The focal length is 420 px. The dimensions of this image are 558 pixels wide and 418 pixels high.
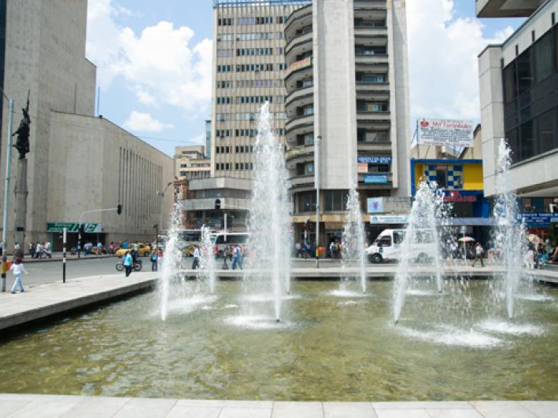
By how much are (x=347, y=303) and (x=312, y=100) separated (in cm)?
3699

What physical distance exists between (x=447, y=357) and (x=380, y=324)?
3.03 m

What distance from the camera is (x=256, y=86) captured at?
78.7m

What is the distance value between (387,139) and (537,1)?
66.0ft

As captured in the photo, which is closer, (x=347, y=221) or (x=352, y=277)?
(x=352, y=277)

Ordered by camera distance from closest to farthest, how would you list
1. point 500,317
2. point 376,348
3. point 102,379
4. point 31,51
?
point 102,379 → point 376,348 → point 500,317 → point 31,51

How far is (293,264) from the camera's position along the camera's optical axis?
3244 centimetres

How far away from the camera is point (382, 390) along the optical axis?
19.9ft

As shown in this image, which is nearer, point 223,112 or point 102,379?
point 102,379

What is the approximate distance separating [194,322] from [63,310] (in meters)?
3.82

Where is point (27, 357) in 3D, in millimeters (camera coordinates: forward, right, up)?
(7924, -4715, -2786)

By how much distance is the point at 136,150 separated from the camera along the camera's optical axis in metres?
78.4

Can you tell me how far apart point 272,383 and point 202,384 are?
3.46 ft

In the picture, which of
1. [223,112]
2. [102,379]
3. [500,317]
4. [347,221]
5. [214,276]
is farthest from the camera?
[223,112]

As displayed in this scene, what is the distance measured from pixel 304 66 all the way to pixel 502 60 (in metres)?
25.1

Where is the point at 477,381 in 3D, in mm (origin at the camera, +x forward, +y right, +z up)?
(6345, 2988, -2601)

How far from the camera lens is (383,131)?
1874 inches

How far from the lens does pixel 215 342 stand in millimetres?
8814

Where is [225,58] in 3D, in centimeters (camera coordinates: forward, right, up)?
(7963, -1009, 2848)

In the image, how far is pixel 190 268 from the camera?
95.8ft

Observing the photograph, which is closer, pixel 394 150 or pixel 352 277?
pixel 352 277

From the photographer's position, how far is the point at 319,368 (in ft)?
23.2

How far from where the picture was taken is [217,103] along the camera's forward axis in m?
79.5
